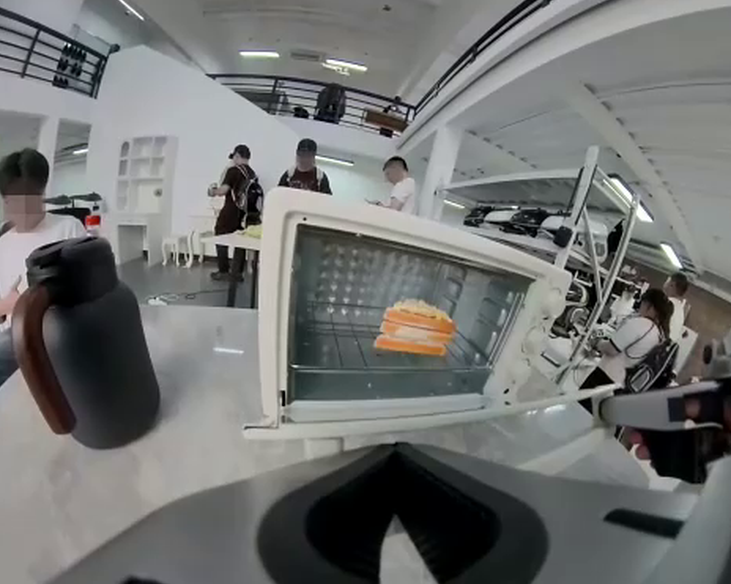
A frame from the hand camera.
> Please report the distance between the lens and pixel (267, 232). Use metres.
0.194 metres
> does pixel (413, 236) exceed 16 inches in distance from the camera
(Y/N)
N
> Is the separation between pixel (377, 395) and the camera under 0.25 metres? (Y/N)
N
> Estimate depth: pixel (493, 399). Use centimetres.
34.5 centimetres
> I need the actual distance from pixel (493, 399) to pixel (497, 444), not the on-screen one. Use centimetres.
8.5 centimetres
